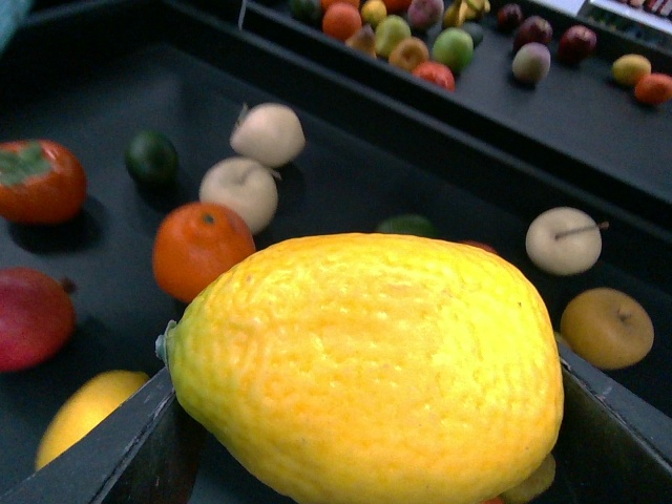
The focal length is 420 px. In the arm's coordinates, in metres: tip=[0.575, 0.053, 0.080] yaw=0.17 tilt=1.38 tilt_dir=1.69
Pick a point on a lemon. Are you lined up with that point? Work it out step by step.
Lemon: pixel (368, 368)
Going straight down, the gripper lands at: (368, 350)
Error right in the picture ≈ -0.010 m
Error up in the picture ≈ -0.023 m
Picture right, in the arm's axes = (cos(yaw), sin(yaw)) = (cos(0.17), sin(0.17)) = (0.986, 0.169)
Picture up, in the arm's axes = (-sin(yaw), cos(yaw)) = (-0.169, 0.986)
Move = error right · picture right + error up · picture up = -0.010 · (0.986, 0.169) + (-0.023) · (-0.169, 0.986) = (-0.006, -0.024) m
Goal = tip + move = (0.575, 0.053) + (-0.006, -0.024) = (0.569, 0.029) m
Distance to move = √((-0.006)² + (-0.024)²) = 0.025 m
Lined up (within 0.02 m)? 0.025 ≥ 0.02, so no
